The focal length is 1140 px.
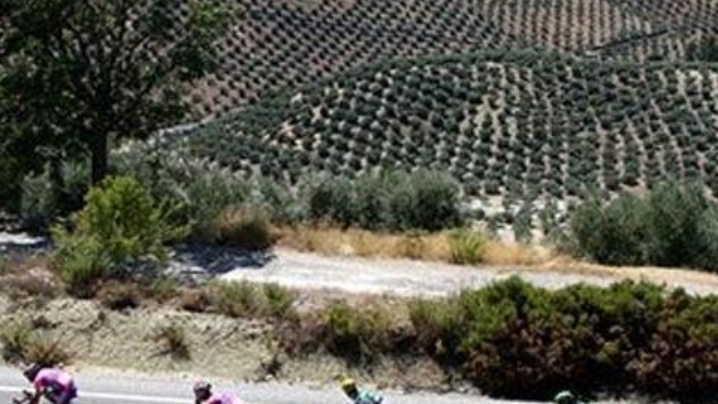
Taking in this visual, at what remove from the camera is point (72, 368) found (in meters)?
19.3

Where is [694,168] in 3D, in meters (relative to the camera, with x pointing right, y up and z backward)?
(15.04, 1.46, -54.24)

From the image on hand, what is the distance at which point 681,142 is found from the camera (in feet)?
188

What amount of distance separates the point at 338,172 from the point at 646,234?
74.8 feet

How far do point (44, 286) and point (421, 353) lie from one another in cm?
759

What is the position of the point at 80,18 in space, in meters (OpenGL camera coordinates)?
(-6.77, 4.46, -27.31)

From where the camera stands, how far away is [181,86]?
96.5ft

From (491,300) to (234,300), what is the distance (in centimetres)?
474

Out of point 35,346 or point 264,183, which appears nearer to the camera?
point 35,346

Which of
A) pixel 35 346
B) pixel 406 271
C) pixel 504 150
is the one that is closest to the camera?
pixel 35 346

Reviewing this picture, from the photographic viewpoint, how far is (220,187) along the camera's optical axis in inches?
1282

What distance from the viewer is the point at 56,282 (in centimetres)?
2195

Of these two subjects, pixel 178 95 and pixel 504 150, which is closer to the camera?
pixel 178 95

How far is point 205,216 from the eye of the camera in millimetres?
29312

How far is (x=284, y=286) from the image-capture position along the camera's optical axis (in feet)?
72.8

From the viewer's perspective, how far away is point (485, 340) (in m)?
18.6

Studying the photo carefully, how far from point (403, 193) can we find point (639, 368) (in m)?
16.3

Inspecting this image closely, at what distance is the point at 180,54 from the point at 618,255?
12.5 meters

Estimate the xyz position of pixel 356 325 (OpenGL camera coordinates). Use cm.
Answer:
(-5, -211, -1950)

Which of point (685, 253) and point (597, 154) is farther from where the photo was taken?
point (597, 154)

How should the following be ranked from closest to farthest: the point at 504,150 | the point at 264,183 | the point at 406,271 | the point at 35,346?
the point at 35,346 < the point at 406,271 < the point at 264,183 < the point at 504,150

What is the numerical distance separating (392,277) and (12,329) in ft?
28.0

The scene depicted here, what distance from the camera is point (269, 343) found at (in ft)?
65.0
